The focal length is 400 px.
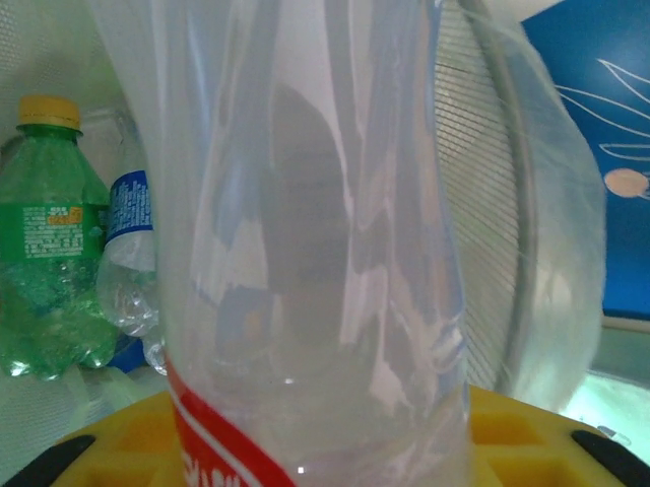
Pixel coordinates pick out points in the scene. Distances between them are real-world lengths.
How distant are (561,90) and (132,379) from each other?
43.4 centimetres

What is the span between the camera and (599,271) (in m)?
0.168

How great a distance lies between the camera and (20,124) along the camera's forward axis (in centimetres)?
22.5

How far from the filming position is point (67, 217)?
21.7cm

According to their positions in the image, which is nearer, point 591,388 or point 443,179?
point 443,179

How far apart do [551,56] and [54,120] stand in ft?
1.260

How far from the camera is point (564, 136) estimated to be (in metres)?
0.169

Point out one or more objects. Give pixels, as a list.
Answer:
- blue-labelled clear bottle (131, 253)
- clear red-labelled bottle (306, 253)

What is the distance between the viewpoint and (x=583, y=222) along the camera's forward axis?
0.567 ft

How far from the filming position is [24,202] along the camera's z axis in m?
0.211

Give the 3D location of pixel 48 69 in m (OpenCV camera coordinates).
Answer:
(-0.149, -0.093, 0.213)

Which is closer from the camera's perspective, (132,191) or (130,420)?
(130,420)

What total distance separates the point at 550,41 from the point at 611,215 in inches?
8.08

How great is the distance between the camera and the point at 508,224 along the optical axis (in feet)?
0.600

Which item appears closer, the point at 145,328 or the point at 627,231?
the point at 145,328

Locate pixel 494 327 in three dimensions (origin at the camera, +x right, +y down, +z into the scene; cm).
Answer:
(7.4, 3.7, 17.4)

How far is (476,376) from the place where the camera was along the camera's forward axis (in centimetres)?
16.8

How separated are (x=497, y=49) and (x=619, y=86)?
242 mm
